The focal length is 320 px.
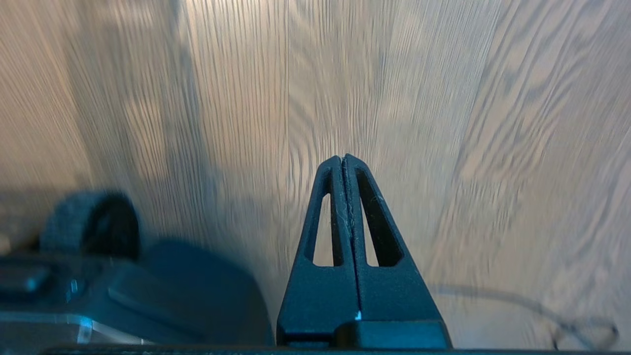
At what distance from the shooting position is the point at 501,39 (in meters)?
0.38

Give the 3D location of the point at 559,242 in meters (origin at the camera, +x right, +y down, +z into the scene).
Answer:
(0.415, 0.107, 0.538)

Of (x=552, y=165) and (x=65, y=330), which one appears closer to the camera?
(x=65, y=330)

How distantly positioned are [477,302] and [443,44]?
1.591ft

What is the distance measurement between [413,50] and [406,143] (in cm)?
12.5

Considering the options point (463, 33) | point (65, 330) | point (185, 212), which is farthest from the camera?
point (185, 212)

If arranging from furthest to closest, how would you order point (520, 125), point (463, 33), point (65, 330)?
point (520, 125) → point (463, 33) → point (65, 330)

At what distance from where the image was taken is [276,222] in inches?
20.91

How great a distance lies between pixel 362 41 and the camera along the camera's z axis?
1.279 feet

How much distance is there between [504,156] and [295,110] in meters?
0.31

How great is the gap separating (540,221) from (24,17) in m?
0.78

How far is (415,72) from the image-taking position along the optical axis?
0.41 metres

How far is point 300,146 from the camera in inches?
18.20

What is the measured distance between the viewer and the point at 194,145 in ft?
1.53

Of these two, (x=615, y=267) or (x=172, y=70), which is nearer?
(x=172, y=70)

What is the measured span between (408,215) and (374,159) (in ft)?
0.38

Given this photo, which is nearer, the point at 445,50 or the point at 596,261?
the point at 445,50

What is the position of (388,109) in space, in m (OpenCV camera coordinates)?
(0.097, -0.096, 0.430)

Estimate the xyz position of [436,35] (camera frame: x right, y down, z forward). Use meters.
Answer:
(0.146, -0.176, 0.383)

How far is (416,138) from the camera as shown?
0.45 m

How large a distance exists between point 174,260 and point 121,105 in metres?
0.24

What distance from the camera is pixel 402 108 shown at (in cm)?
42.9

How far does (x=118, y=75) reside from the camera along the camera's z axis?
0.42 meters
